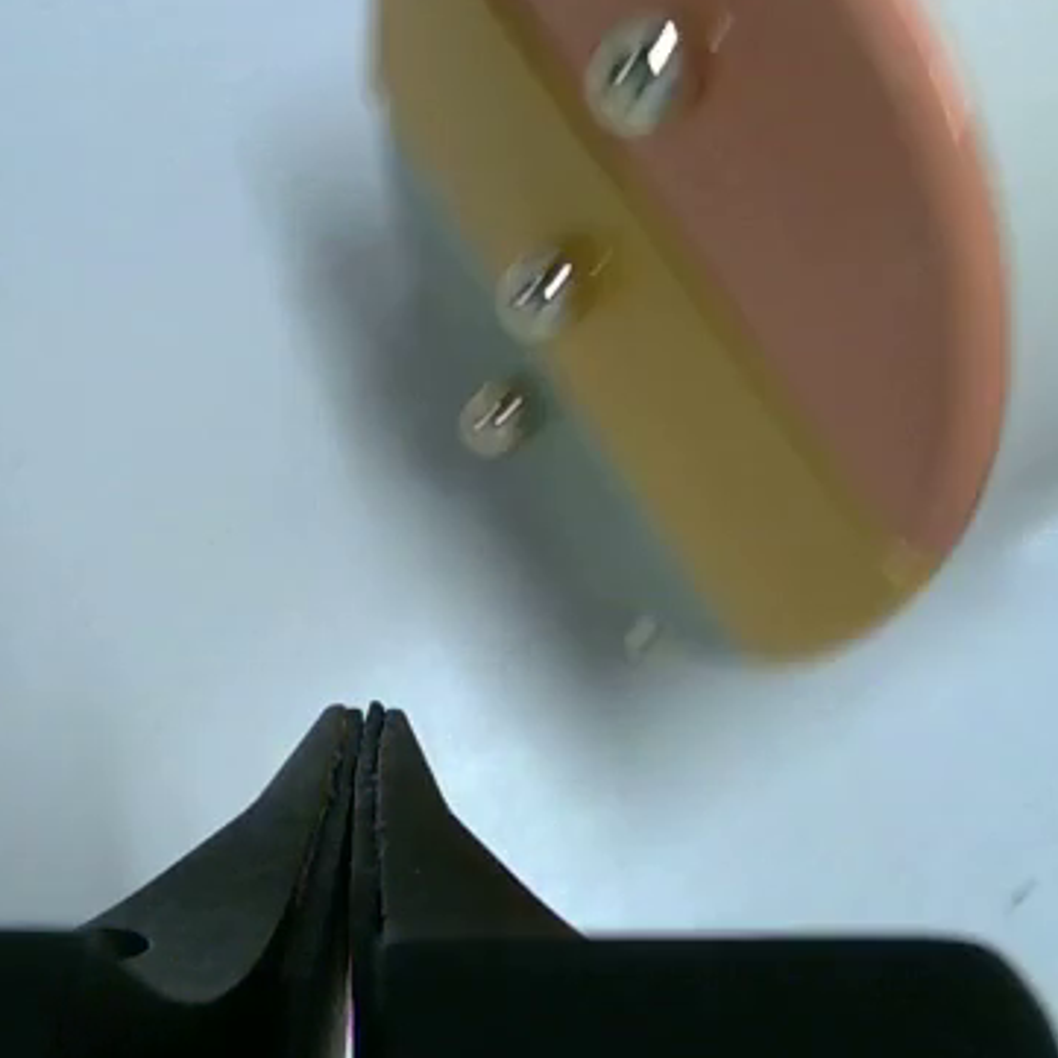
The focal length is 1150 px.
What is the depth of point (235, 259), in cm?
44.0
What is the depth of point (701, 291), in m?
0.246
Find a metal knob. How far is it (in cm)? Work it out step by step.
Pixel: (631, 86)
Endpoints: (587, 77), (681, 77)
Size in the image = 681 − 587 = 94 px
Real size ≈ 1.8 cm
Depth = focal length × real size ÷ size in the image = 1150 × 1.8 ÷ 94 = 22.0 cm
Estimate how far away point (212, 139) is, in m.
0.455
